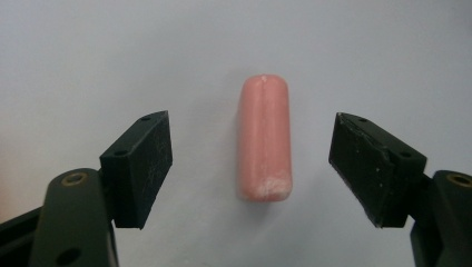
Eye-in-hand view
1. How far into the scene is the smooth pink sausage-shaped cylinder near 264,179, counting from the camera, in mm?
Estimated at 135 mm.
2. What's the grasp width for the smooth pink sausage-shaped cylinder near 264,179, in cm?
I'd put it at 3 cm.
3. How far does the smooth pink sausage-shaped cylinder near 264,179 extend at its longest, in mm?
It's about 77 mm long.
